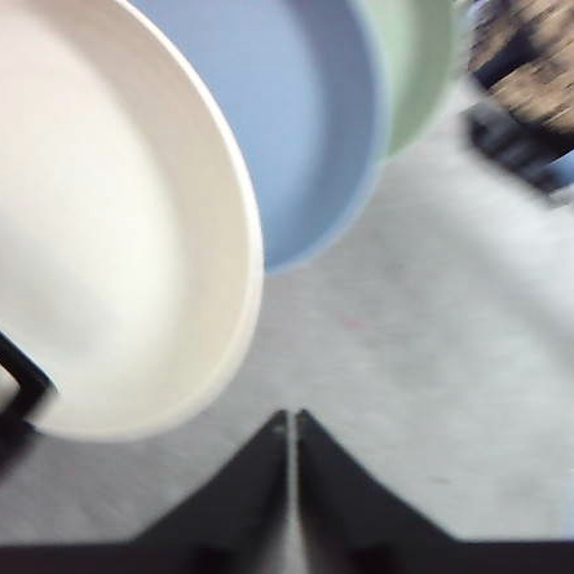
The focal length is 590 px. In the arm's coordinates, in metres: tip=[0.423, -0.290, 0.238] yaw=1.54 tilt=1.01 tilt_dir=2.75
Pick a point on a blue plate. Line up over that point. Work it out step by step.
Blue plate: pixel (291, 70)
Spot straight below the gripper: (78, 566)
Error right in the image ≈ 0.039 m
Error up in the image ≈ 0.235 m
Image right, in the arm's axes = (cos(yaw), sin(yaw)) = (cos(1.54), sin(1.54)) = (0.031, 1.000)
Image up, in the arm's axes = (-sin(yaw), cos(yaw)) = (-1.000, 0.031)
Move = error right × image right + error up × image up = 0.039 × (0.031, 1.000) + 0.235 × (-1.000, 0.031) = (-0.234, 0.046) m
Goal = tip + move = (0.423, -0.290) + (-0.234, 0.046) = (0.189, -0.244) m
Distance to move = √((-0.234)² + 0.046²) = 0.238 m
Lined up before the move (within 0.02 m)? 0.238 ≥ 0.02, so no
